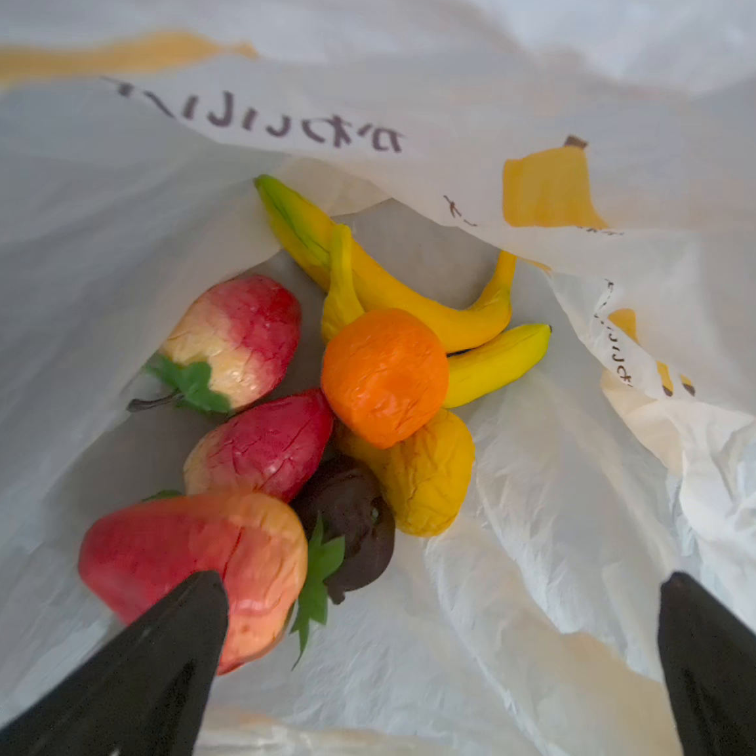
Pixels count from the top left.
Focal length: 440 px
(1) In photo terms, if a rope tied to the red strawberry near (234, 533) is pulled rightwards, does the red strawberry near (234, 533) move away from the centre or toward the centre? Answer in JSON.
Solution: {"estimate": "toward the centre"}
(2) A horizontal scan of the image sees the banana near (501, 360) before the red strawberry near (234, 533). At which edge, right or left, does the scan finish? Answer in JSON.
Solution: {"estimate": "left"}
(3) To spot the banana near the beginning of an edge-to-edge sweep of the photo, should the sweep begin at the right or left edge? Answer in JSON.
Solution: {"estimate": "right"}
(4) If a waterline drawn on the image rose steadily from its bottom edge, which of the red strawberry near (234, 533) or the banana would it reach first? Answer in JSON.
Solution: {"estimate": "the red strawberry"}
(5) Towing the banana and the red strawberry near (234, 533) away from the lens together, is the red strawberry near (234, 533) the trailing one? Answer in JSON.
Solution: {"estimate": "yes"}
